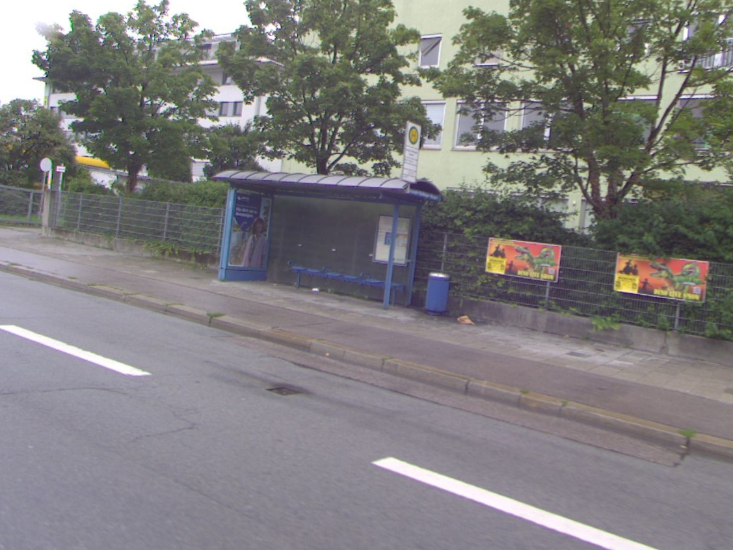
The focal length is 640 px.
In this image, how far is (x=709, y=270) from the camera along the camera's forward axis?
10.7 meters

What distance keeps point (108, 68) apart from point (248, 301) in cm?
1354

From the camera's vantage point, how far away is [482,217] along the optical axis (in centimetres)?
1360

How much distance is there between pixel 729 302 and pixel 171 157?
17771mm

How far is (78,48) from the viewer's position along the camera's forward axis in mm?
20439

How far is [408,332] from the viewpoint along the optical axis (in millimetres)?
11286

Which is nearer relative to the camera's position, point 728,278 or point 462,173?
point 728,278

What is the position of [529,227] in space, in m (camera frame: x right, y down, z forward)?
(3.42, -0.95, 13.13)

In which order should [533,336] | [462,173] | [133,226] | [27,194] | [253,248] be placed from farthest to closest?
[27,194]
[462,173]
[133,226]
[253,248]
[533,336]

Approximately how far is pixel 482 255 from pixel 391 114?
4.60 m

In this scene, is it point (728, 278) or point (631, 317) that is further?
point (631, 317)

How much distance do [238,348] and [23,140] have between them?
99.2ft

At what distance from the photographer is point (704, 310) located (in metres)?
10.9

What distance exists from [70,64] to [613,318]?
17142 mm

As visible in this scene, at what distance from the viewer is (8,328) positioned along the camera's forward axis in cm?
835

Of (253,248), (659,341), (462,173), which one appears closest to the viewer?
(659,341)

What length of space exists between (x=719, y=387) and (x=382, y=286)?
288 inches

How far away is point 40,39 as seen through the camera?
20.6 meters

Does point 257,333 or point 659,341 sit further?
point 659,341

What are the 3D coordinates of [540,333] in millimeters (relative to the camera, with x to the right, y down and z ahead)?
(3419, 1108, 12307)

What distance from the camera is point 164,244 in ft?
66.3

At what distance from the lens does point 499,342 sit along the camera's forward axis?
11.1 metres

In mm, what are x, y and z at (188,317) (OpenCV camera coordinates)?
(-3002, 698, 11369)
